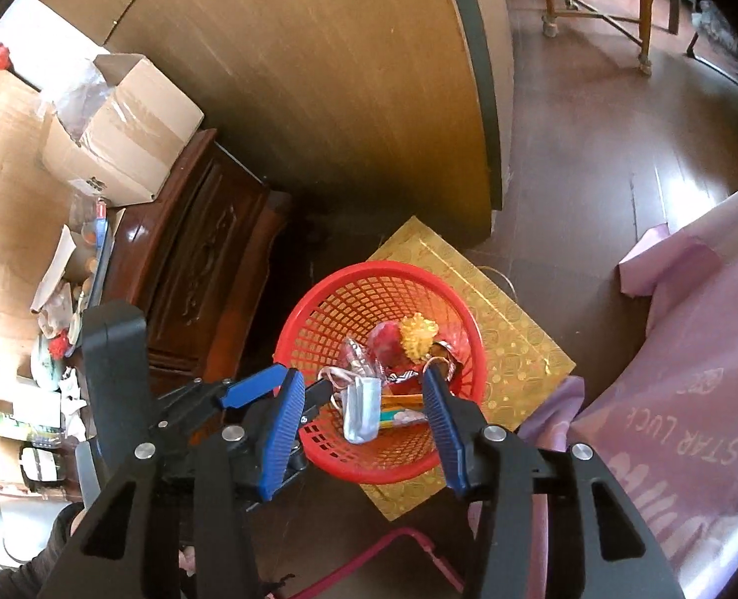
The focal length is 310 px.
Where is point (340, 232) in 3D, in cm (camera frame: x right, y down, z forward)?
(-7.0, -16.6, 74.1)

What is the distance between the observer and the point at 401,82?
29.7 cm

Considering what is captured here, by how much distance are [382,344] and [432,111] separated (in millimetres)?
317

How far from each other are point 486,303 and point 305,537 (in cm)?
67.0

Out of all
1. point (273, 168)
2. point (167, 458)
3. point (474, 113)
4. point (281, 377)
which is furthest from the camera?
point (273, 168)

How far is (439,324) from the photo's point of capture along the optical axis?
0.356 metres

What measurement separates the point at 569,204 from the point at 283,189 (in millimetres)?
674

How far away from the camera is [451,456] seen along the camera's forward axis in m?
0.074

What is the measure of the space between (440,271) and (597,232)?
400mm

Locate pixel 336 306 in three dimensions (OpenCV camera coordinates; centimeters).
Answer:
(-3.6, 0.7, 34.2)

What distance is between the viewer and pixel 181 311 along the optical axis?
0.427 m

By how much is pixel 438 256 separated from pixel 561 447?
0.329 m

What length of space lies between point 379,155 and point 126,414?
485mm

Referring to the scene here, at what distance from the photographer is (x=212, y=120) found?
1.468ft

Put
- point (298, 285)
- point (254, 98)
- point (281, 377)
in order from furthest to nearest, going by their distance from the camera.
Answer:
point (298, 285)
point (254, 98)
point (281, 377)

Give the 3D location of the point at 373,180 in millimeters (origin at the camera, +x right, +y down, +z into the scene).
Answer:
(10, -223, 543)

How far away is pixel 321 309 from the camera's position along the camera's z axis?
0.332 metres

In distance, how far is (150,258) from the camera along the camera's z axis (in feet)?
1.167

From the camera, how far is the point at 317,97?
14.12 inches

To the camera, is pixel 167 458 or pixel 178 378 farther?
pixel 178 378

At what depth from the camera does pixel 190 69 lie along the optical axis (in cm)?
31.1

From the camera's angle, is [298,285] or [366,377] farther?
[298,285]

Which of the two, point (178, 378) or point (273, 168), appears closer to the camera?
point (178, 378)
